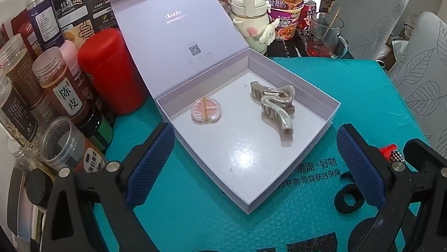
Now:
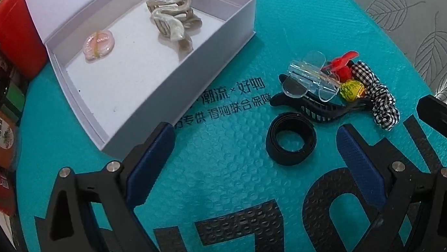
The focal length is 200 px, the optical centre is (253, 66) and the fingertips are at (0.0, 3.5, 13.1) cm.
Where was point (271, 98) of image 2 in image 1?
[341, 174]
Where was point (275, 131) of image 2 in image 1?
[344, 194]
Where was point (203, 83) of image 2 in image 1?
[299, 161]
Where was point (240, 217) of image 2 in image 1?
[314, 241]
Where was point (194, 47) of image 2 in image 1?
[298, 136]
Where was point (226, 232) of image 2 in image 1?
[304, 250]
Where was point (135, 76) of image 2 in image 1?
[246, 147]
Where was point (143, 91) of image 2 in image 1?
[254, 159]
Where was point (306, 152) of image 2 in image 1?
[356, 207]
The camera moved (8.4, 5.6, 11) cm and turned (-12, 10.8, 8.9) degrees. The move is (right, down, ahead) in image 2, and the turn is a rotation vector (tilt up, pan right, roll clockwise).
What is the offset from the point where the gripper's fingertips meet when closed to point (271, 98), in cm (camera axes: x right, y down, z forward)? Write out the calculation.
Same point in image 1: (341, 174)
Lens distortion: too large to triangulate
Depth by eye ≈ 18.7 cm
Right of the camera = (x - centre x) · depth / focal length = (271 - 253) · 18.7 / 200 = 1.7 cm
Down from the camera = (y - centre y) · depth / focal length = (98 - 66) · 18.7 / 200 = 3.0 cm
Offset = (right, down, depth) - fingertips = (1.7, 3.0, 18.7) - (0.0, 3.5, 13.1) = (1.7, -0.5, 5.6) cm
Between the fingers? no
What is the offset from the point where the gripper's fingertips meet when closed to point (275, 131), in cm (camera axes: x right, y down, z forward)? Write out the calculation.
Same point in image 1: (344, 194)
Lens distortion: too large to triangulate
Depth by eye ≈ 15.4 cm
Right of the camera ≈ 1.7 cm
Down from the camera ≈ 5.2 cm
Offset = (right, down, depth) - fingertips = (1.7, 5.2, 15.4) - (0.0, 3.5, 13.1) = (1.7, 1.7, 2.3) cm
Between the fingers? no
